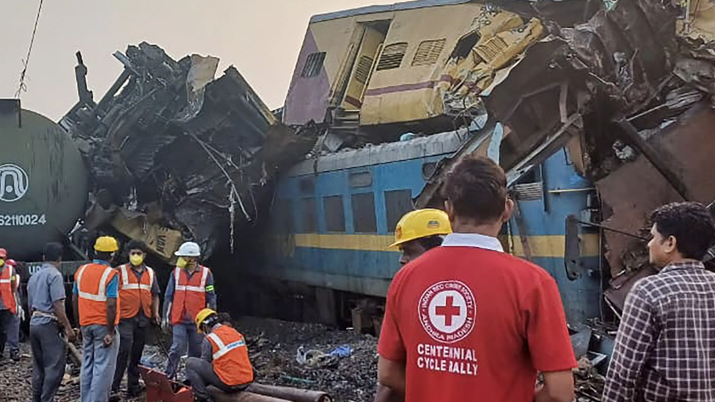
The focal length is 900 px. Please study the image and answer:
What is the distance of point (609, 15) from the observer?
7867mm

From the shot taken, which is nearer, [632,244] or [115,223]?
[632,244]

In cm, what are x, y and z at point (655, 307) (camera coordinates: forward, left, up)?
(298, -97, -35)

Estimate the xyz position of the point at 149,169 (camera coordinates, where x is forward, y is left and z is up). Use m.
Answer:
(13.41, 3.14, 0.48)

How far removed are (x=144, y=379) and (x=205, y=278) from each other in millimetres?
1513

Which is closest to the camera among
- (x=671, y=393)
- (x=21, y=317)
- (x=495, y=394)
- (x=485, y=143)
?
(x=495, y=394)

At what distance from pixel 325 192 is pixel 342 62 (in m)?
3.26

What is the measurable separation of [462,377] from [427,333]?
0.48 feet

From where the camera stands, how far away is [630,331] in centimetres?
302

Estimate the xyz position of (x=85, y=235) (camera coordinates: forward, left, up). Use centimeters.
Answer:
(1344, 415, -52)

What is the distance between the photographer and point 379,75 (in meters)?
14.6

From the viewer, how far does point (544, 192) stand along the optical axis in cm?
808

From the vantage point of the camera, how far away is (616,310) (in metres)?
6.98

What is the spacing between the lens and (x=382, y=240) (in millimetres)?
11533

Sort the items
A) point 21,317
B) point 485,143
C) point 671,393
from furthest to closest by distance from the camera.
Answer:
1. point 21,317
2. point 485,143
3. point 671,393

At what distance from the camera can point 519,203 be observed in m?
8.44

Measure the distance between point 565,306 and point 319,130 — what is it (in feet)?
24.5

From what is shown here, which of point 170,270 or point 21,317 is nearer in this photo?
point 21,317

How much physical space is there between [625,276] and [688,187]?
86 centimetres

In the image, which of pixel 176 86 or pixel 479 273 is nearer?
pixel 479 273

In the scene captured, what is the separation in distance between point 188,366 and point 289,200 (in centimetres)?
639

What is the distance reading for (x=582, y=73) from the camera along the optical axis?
24.7ft

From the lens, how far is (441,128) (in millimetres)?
13187
